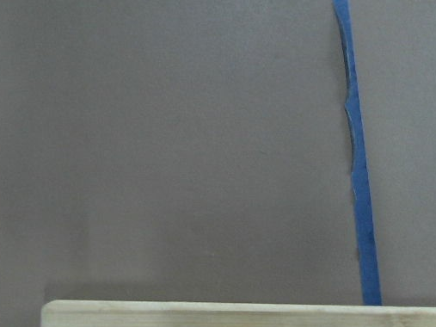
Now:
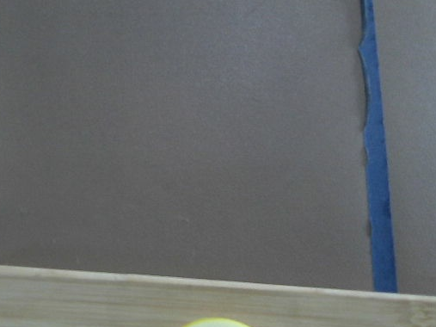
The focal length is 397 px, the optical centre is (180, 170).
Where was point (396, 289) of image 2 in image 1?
[380, 302]
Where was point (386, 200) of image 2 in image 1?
[371, 230]
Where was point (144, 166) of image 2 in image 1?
[176, 212]
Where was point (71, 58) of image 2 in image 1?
[109, 124]
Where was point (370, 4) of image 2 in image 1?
[353, 66]
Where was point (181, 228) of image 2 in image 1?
[208, 262]
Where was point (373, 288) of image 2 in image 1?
[363, 302]
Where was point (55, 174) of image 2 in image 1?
[104, 222]
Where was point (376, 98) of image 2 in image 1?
[360, 146]
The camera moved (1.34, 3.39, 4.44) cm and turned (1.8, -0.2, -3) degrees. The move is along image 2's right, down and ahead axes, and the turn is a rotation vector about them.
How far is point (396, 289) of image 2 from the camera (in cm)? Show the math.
Match in image 1: (380, 302)
Lens distortion: small
With the camera's turn undone = (380, 302) rotated by (-1.8, 0.2, 3) degrees = (376, 327)
Disparity in y = 327 - 289 = 38 px
Pixels from centre = 327 - 170 = 157 px
Depth = (focal length · move down - pixels from centre · move ahead) / disparity = (397 · 3.39 - 157 · 4.44) / 38 = (1345.83 - 697.08) / 38 = 648.75 / 38 = 17.1 cm
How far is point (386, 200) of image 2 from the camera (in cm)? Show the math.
Match in image 1: (371, 230)
Lens distortion: small
With the camera's turn undone = (371, 230) rotated by (-1.8, 0.2, 3) degrees = (370, 253)
Disparity in y = 253 - 200 = 53 px
Pixels from centre = 253 - 170 = 83 px
Depth = (focal length · move down - pixels from centre · move ahead) / disparity = (397 · 3.39 - 83 · 4.44) / 53 = (1345.83 - 368.52) / 53 = 977.31 / 53 = 18.4 cm
